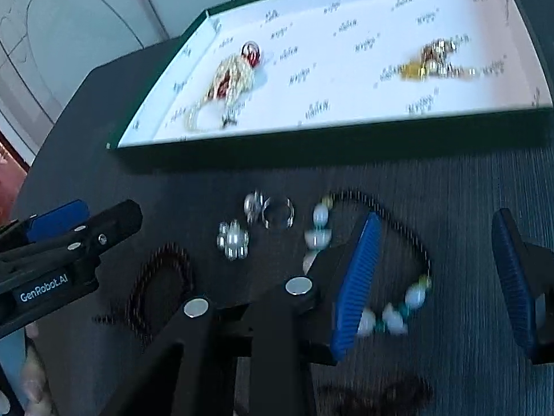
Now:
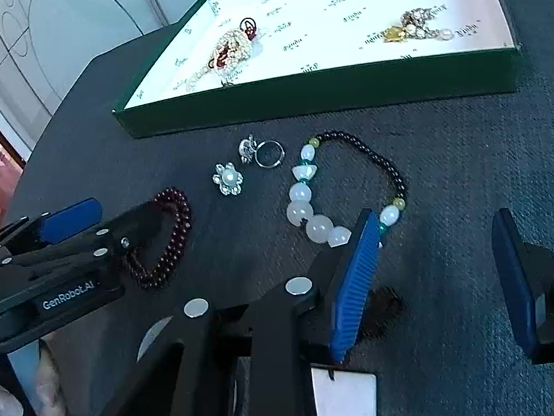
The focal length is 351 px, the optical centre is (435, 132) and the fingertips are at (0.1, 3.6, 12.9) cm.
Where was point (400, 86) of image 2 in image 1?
[423, 141]
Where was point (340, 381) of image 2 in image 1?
out of view
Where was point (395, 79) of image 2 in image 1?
[417, 134]
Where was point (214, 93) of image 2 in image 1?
[215, 141]
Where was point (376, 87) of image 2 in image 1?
[396, 141]
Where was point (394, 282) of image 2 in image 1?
[421, 368]
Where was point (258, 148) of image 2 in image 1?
[265, 206]
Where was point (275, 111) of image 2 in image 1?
[283, 160]
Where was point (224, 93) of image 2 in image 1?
[226, 142]
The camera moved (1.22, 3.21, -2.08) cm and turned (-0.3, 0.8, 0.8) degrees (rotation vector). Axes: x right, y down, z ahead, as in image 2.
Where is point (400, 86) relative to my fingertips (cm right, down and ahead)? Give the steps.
In image 1: (423, 141)
Lens distortion: small
Without the rotation = (423, 141) rotated by (0.3, -0.8, -0.8) degrees = (418, 139)
Disparity in y = 139 − 86 = 53 px
Pixels from centre = 139 − 132 = 7 px
Depth = (focal length × move down − pixels from centre × move ahead) / disparity = (351 × 3.21 − 7 × (-2.08)) / 53 = (1126.71 − (-14.56)) / 53 = 1141.27 / 53 = 21.5 cm
Right of the camera = (x − centre x) × depth / focal length = (400 − 435) × 21.5 / 351 = -2.1 cm
Down from the camera = (y − centre y) × depth / focal length = (86 − 132) × 21.5 / 351 = -2.8 cm
From the fingertips = (right, down, depth) − fingertips = (-2.1, -2.8, 21.5) − (0.1, 3.6, 12.9) = (-2.2, -6.4, 8.6) cm
Between the fingers? no
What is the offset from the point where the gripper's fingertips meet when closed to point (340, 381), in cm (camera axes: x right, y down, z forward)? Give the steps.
In image 1: out of view, so can't triangulate
Depth ≈ 11.4 cm
Right of the camera ≈ -3.9 cm
Down from the camera ≈ 10.2 cm
From the fingertips = (right, down, depth) − fingertips = (-3.9, 10.2, 11.4) − (0.1, 3.6, 12.9) = (-4.0, 6.6, -1.5) cm
Between the fingers? no
